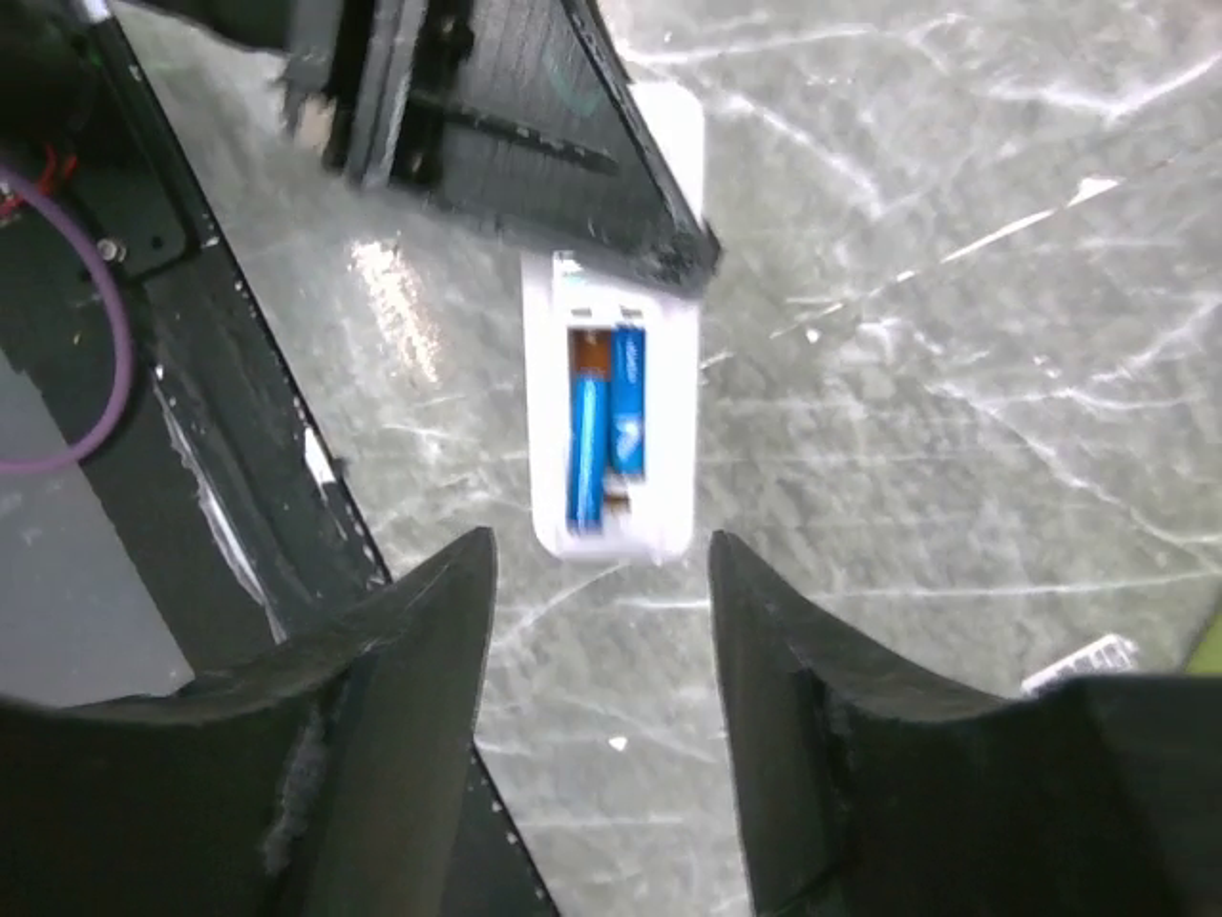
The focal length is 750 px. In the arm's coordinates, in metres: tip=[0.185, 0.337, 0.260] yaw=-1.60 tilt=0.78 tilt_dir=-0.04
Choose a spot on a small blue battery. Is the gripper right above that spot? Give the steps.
Small blue battery: at (631, 339)
Going straight down, the gripper lands at: (605, 497)
Error right in the image ~ 0.007 m
Error up in the image ~ 0.044 m
Image right, in the arm's axes = (cos(yaw), sin(yaw)) = (cos(-1.60), sin(-1.60)) = (-0.029, -1.000)
Image up, in the arm's axes = (-sin(yaw), cos(yaw)) = (1.000, -0.029)
Move = error right * image right + error up * image up = 0.007 * (-0.029, -1.000) + 0.044 * (1.000, -0.029) = (0.044, -0.008) m
Goal = tip + move = (0.185, 0.337) + (0.044, -0.008) = (0.229, 0.329) m
Length of the move = sqrt(0.044**2 + (-0.008)**2) = 0.045 m
Lined up (within 0.02 m)? 0.045 >= 0.02, so no
